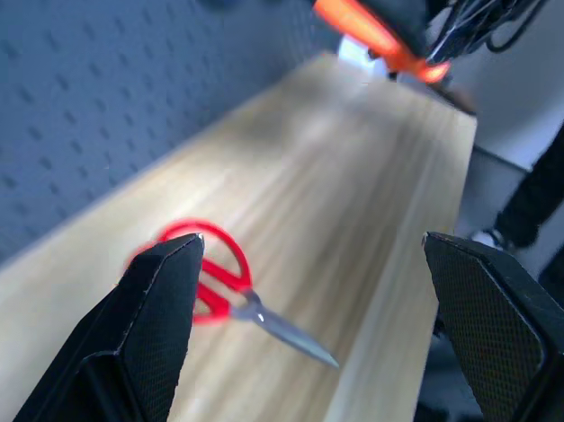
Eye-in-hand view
[request] How far from pixel (223,134) is pixel (280,150)? I need it in inches. Answer in JSON.
[reply] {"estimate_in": 2.6}
[request] Depth reading at pixel (464,303)? I need it in inches. Answer in JSON.
[reply] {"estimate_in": 3.2}
[request] Is it pixel (211,195) or pixel (280,150) that's closer to the camera? Answer in JSON.
[reply] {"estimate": "pixel (211,195)"}
